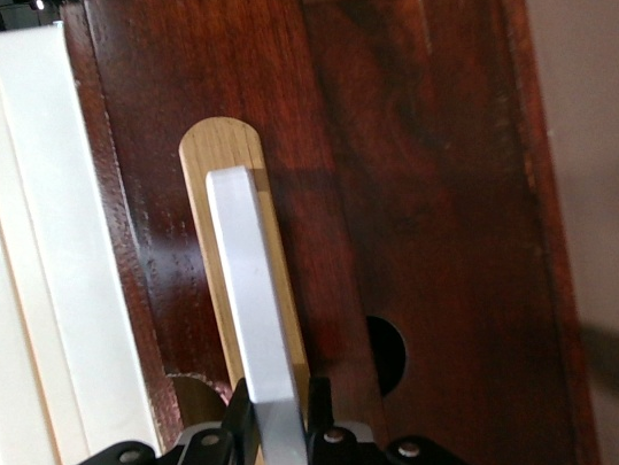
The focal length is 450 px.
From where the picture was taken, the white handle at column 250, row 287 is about 0.14 m away.
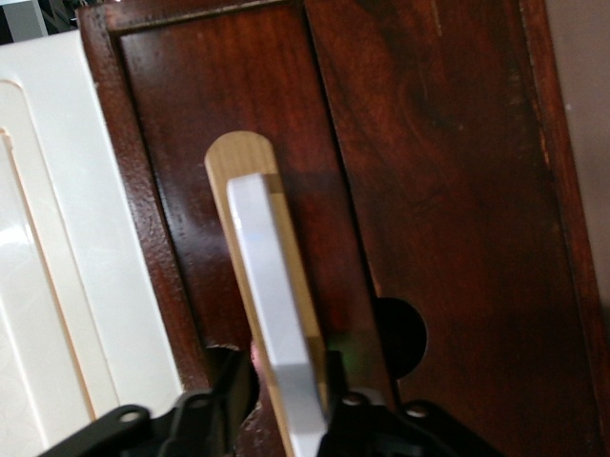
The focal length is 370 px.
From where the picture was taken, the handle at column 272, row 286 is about 0.14 m away.
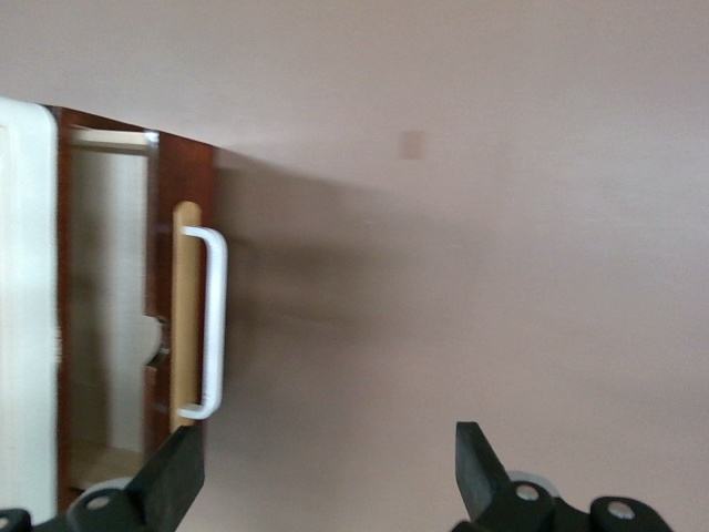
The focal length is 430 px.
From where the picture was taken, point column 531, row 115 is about 0.42 m away.
